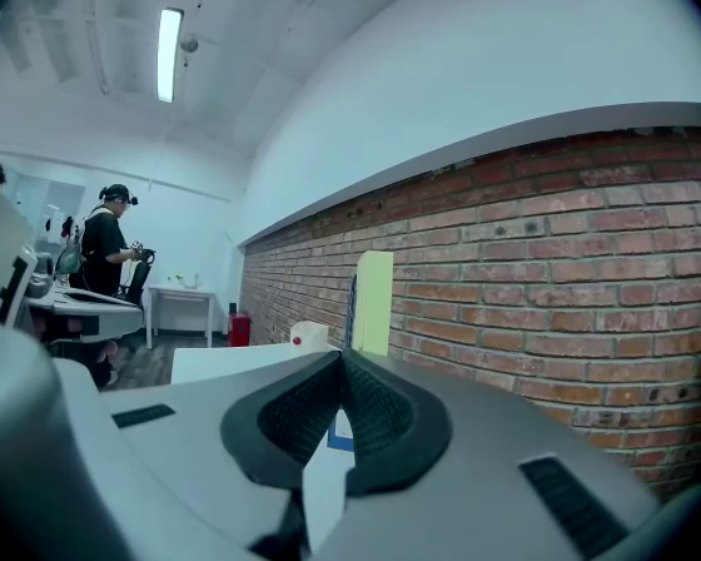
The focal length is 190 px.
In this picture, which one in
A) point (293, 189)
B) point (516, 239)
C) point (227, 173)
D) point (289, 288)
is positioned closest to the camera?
point (516, 239)

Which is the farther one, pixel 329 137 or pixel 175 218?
pixel 175 218

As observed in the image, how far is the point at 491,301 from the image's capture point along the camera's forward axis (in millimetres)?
455

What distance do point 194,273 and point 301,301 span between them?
2150 mm

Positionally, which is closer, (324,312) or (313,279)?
(324,312)

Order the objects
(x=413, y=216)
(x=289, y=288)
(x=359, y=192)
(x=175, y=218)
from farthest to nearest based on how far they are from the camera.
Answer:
(x=175, y=218) → (x=289, y=288) → (x=359, y=192) → (x=413, y=216)

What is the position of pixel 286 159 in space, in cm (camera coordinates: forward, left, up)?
(134.1, 53.9, 100.3)

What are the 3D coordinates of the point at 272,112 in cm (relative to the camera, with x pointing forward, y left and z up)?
(176.3, 100.1, 213.7)

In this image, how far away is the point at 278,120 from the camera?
5.975ft

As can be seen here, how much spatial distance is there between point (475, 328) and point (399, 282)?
29.3cm

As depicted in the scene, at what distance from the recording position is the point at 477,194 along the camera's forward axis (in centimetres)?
48.0

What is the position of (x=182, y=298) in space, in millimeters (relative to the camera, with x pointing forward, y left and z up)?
(1865, 2061, -272)

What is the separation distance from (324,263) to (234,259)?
2.189 meters

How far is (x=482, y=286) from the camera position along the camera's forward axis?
0.475 metres

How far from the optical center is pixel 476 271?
489 millimetres

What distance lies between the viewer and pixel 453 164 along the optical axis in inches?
20.81

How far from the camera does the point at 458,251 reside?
20.81 inches

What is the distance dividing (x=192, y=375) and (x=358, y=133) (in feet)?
3.524

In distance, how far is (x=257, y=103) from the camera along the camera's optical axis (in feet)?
5.229

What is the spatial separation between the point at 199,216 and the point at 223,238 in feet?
1.612

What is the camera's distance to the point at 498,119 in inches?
12.14

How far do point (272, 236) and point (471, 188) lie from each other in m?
1.678

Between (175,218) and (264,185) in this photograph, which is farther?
(175,218)
